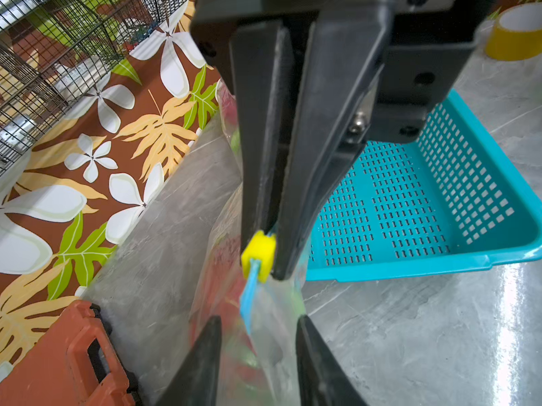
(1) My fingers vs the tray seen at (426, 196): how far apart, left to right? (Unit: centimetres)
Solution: right by 27.1 cm
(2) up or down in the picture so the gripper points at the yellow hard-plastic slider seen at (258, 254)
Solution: up
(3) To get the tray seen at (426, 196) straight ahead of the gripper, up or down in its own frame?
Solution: down
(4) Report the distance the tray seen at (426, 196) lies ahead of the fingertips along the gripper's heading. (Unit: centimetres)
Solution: 26.5 cm
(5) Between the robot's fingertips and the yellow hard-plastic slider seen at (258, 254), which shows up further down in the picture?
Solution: the robot's fingertips
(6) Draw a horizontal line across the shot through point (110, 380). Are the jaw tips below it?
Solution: no
